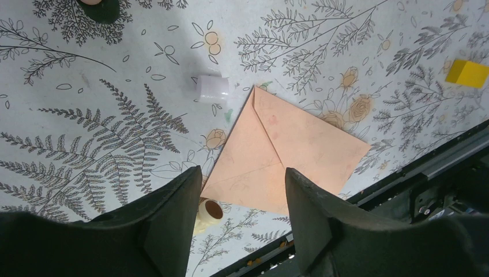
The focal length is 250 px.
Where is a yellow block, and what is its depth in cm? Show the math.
Position in the image: (467, 74)
Edge pixels: (465, 84), (471, 61)
Span in the image = sqrt((471 - 465)^2 + (84 - 61)^2) = 24 px
True span: about 2.5 cm
Distance = focal length * true span / span in the image = 250 * 2.5 / 24 = 26.0 cm
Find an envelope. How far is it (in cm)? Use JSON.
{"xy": [281, 138], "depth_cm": 23.0}
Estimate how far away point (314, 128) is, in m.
0.242
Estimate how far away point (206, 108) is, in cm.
20.0
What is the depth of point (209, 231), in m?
0.254
